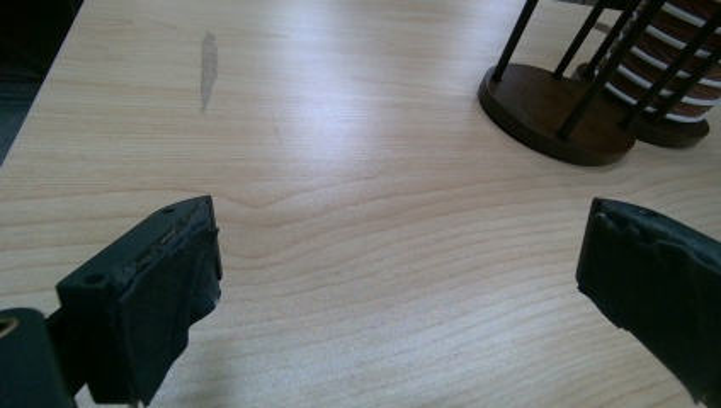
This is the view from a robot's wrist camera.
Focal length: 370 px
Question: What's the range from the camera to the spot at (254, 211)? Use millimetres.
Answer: 151 mm

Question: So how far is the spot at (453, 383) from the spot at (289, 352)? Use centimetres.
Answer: 5.4 cm

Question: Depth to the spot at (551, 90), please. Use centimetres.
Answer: 26.6 cm

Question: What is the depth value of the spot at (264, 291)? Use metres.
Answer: 0.128 m

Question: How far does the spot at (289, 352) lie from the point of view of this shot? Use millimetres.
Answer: 116 mm

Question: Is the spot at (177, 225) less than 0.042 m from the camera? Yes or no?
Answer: no

